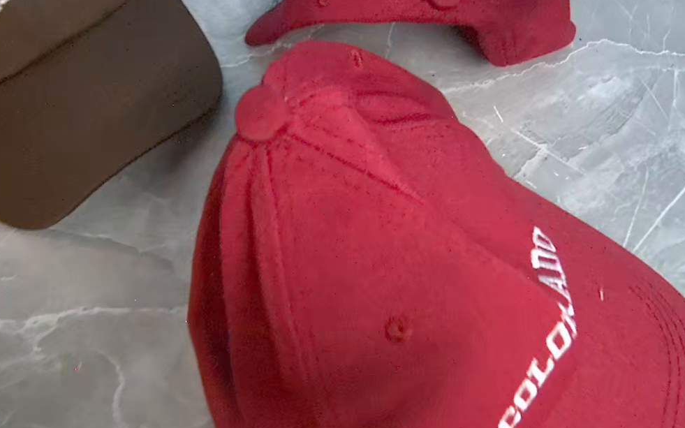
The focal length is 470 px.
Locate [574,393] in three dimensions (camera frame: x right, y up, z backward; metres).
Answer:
(0.096, -0.069, -0.189)

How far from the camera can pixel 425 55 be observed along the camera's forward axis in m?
0.308

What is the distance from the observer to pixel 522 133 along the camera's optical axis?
11.39 inches

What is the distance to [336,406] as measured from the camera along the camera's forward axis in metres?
0.144

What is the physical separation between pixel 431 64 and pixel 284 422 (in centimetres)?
22.8

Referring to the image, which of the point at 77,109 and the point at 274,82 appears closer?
the point at 274,82

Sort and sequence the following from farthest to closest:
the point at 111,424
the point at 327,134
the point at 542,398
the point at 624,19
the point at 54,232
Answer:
1. the point at 624,19
2. the point at 54,232
3. the point at 111,424
4. the point at 542,398
5. the point at 327,134

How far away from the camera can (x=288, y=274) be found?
13.8 cm

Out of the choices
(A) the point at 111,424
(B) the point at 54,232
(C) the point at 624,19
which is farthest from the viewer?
(C) the point at 624,19

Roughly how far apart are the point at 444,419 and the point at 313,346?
1.93 inches

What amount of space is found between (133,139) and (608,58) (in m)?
0.303

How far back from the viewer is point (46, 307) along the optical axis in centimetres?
25.3

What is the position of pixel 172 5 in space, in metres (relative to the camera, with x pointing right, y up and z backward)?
(-0.109, 0.127, -0.308)

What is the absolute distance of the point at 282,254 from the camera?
0.450 feet

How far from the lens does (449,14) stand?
0.211 meters

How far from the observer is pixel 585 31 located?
31.7 centimetres

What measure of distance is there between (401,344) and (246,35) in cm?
24.0

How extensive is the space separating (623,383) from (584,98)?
0.179 m

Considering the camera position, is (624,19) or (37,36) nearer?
(37,36)

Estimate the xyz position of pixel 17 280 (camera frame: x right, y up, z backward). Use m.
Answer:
(-0.170, -0.032, -0.258)

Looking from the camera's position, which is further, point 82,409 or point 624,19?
point 624,19

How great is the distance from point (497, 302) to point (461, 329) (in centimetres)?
1.4

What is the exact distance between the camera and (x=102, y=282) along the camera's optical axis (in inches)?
10.13
